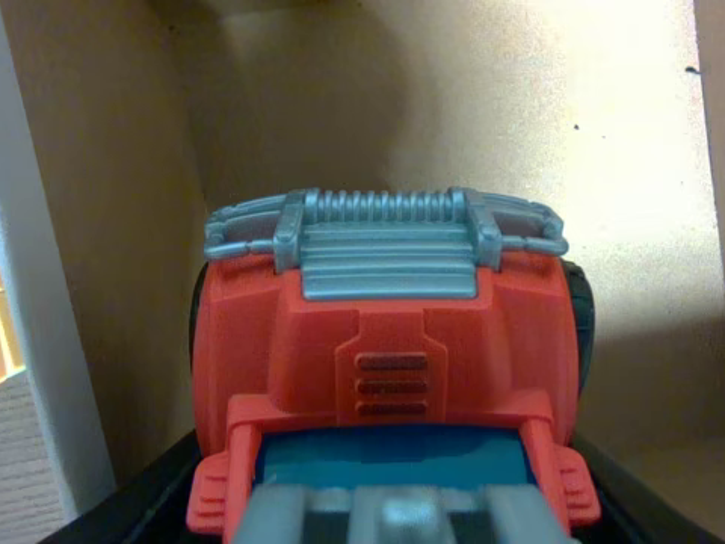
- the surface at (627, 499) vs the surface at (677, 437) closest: surface at (627, 499)
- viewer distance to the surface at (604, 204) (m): 0.17
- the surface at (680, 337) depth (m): 0.18
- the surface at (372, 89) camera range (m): 0.16
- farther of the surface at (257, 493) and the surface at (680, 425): surface at (680, 425)
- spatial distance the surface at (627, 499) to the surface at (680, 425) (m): 0.15
